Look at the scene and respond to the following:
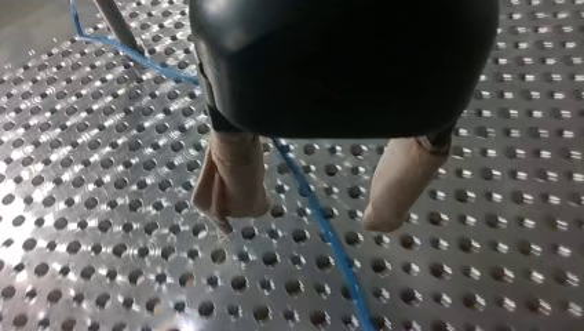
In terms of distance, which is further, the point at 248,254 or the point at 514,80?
the point at 514,80

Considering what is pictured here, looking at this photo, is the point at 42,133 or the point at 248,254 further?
the point at 42,133

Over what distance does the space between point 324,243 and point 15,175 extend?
20.4 centimetres

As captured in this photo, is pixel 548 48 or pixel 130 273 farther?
pixel 548 48

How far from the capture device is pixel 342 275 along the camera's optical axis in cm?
21.1

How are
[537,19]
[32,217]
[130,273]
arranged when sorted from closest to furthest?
1. [130,273]
2. [32,217]
3. [537,19]

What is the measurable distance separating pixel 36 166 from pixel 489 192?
0.275 m

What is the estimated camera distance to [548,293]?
0.196m

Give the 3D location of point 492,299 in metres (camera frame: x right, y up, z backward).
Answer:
(0.092, -0.057, -0.197)

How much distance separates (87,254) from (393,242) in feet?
0.550

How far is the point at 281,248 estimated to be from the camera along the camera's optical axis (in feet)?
0.729

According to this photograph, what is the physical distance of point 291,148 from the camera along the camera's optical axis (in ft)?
0.835

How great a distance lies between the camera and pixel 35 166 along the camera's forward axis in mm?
271

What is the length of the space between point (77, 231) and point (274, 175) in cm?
11.8

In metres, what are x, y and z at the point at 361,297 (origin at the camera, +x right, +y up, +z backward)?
(0.032, -0.058, -0.204)

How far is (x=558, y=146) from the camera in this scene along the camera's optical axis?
23.3 cm

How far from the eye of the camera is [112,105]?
0.951ft

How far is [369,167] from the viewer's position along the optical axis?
0.788 ft

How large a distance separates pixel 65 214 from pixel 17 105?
4.32 inches

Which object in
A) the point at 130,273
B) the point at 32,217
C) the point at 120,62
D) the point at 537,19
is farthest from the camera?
the point at 120,62

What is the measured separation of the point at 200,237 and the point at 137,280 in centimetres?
3.9

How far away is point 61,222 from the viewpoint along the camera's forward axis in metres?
0.247

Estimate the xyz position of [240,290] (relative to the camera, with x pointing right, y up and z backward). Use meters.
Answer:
(-0.029, -0.057, -0.215)
